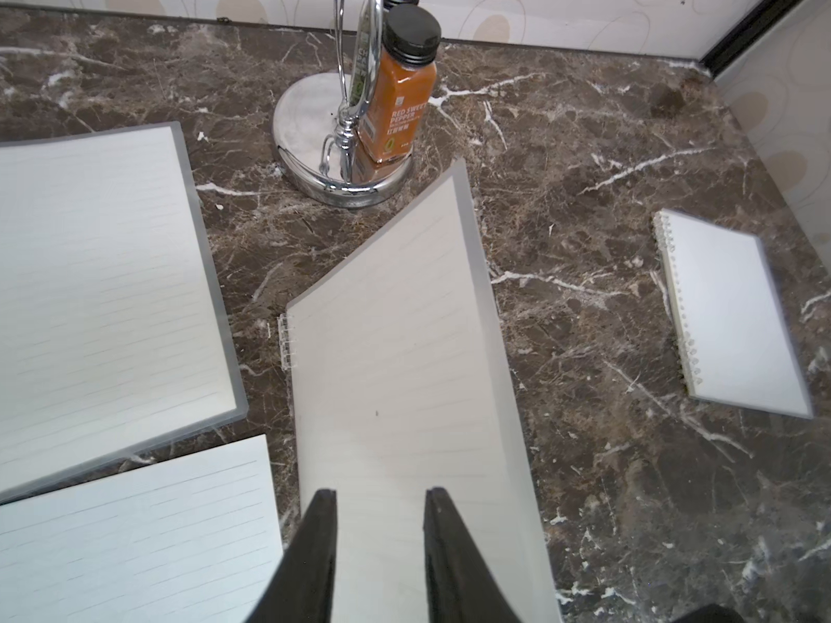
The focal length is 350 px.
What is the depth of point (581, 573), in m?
0.277
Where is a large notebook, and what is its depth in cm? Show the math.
Location: (83, 362)
Edges: (53, 139), (88, 469)
Size in the image = √((88 - 53)² + (469 - 139)²) = 332 px
Physical size ≈ 25.9 cm
Distance = focal length · physical size / size in the image = 350 · 25.9 / 332 = 27.3 cm
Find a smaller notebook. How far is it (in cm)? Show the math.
Location: (737, 353)
Edges: (697, 218), (753, 407)
Size in the image = √((753 - 697)² + (407 - 218)²) = 197 px
Physical size ≈ 21.0 cm
Distance = focal length · physical size / size in the image = 350 · 21.0 / 197 = 37.3 cm
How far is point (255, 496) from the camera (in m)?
0.247
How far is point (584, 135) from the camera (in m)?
0.449
